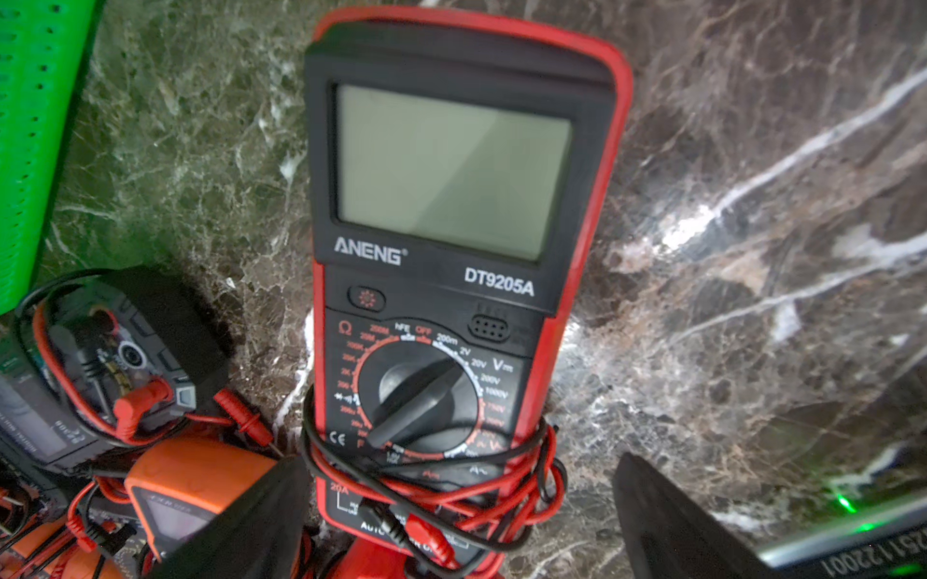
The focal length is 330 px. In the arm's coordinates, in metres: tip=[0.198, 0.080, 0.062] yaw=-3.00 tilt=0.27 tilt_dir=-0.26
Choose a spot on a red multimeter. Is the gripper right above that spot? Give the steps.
Red multimeter: pixel (468, 113)
Spot straight below the gripper: (474, 431)
Error right in the picture ≈ -0.002 m
Error up in the picture ≈ 0.090 m
Picture right, in the arm's axes = (cos(yaw), sin(yaw)) = (cos(-3.00), sin(-3.00)) = (-0.990, -0.141)
Picture up, in the arm's axes = (-sin(yaw), cos(yaw)) = (0.141, -0.990)
Move = error right × picture right + error up × picture up = -0.002 × (-0.990, -0.141) + 0.090 × (0.141, -0.990) = (0.015, -0.089) m
New position = tip + move = (0.198, 0.080) + (0.015, -0.089) = (0.213, -0.009) m
Length of the move = √(0.015² + (-0.089)²) = 0.090 m
Lined up (within 0.02 m)? 0.090 ≥ 0.02, so no
